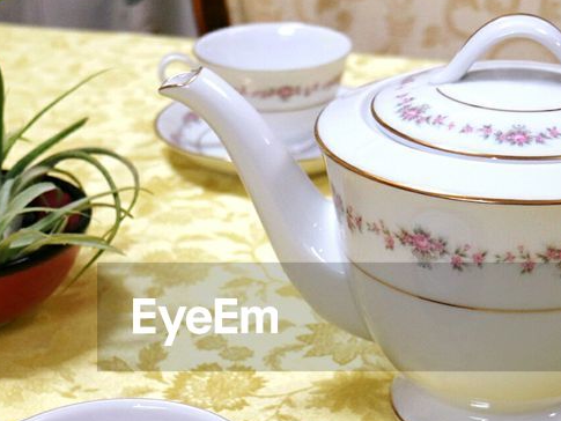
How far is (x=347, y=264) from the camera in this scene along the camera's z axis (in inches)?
26.0

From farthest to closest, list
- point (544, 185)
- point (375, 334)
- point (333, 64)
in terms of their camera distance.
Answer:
1. point (333, 64)
2. point (375, 334)
3. point (544, 185)

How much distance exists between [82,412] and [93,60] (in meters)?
0.73

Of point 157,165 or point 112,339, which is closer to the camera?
point 112,339

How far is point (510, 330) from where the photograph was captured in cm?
60

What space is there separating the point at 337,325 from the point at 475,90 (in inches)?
6.4

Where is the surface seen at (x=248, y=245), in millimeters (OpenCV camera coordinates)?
(-23, 26, 867)

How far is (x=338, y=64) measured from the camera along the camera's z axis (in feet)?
3.16

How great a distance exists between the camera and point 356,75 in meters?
1.16

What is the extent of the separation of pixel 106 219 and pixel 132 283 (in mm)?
114

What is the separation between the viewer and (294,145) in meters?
0.98

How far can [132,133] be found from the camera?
105cm

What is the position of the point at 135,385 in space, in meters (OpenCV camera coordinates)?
(-0.09, 0.10, 0.71)

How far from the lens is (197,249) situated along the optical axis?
862 mm

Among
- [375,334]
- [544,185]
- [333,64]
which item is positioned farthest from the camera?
[333,64]

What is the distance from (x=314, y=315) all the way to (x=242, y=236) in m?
0.12

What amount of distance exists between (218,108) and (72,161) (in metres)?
0.36

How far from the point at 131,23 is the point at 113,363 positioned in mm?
1488

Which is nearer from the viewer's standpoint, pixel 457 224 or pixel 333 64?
pixel 457 224

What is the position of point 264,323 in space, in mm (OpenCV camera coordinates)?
(-10, 73, 775)

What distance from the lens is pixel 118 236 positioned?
88cm

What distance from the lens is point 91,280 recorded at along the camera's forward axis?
821 millimetres

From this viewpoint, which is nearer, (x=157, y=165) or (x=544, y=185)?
(x=544, y=185)
